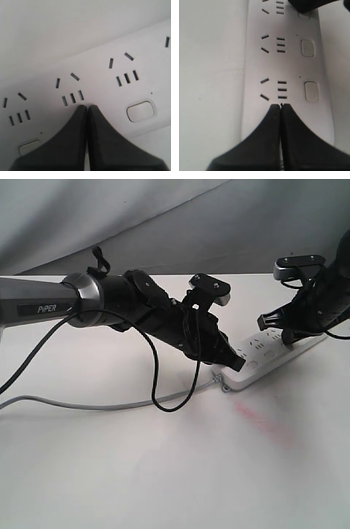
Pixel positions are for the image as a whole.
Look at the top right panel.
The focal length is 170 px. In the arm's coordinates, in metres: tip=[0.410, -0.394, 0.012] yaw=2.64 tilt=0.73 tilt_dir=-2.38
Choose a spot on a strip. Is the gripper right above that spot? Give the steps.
Strip: at (286, 63)
Spot straight below the gripper: (270, 126)
Error right in the picture: about 0.008 m
Error up in the picture: about 0.051 m
Picture right, in the arm's axes = (cos(yaw), sin(yaw)) = (cos(2.64), sin(2.64)) = (-0.877, 0.481)
Picture up, in the arm's axes = (-sin(yaw), cos(yaw)) = (-0.481, -0.877)
Move = error right * picture right + error up * picture up = 0.008 * (-0.877, 0.481) + 0.051 * (-0.481, -0.877) = (-0.032, -0.041) m
Goal = tip + move = (0.410, -0.394) + (-0.032, -0.041) = (0.378, -0.435) m
Distance to move = sqrt((-0.032)^2 + (-0.041)^2) = 0.052 m
Lined up (within 0.02 m)? 0.052 >= 0.02, so no
